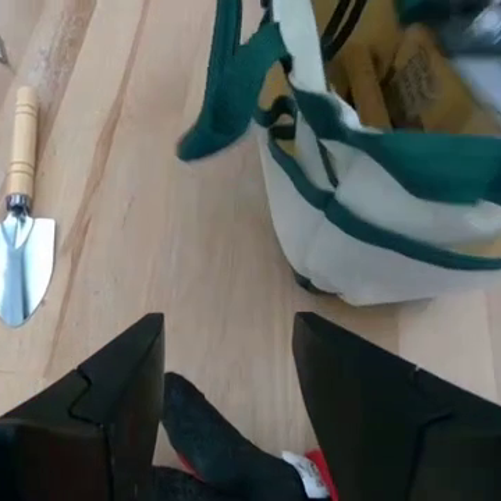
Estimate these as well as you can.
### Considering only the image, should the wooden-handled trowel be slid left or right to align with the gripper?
right

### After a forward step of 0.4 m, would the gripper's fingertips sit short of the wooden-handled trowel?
no

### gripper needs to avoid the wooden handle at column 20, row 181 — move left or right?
right

